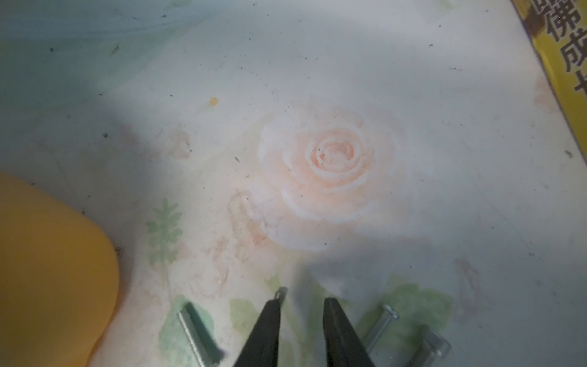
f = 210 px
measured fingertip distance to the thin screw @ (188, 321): 6.5 cm
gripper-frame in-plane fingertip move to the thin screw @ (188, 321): left: 6.0 cm, down: 2.2 cm
